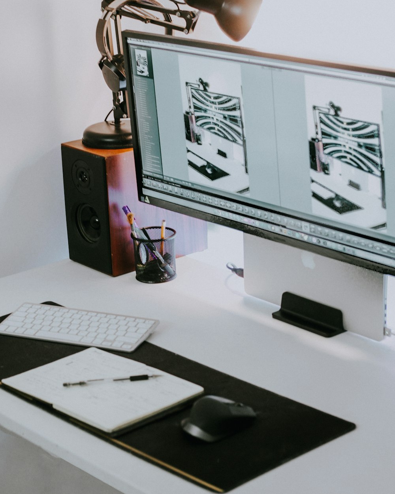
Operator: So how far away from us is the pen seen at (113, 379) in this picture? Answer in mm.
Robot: 1366 mm.
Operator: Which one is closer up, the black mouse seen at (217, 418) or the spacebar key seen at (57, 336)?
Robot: The black mouse.
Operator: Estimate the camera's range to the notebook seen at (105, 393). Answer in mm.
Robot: 1335 mm.
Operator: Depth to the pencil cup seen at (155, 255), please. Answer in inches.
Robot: 69.1 in.
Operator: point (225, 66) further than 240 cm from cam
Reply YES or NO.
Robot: NO.
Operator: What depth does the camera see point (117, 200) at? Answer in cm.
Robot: 178.9 cm.
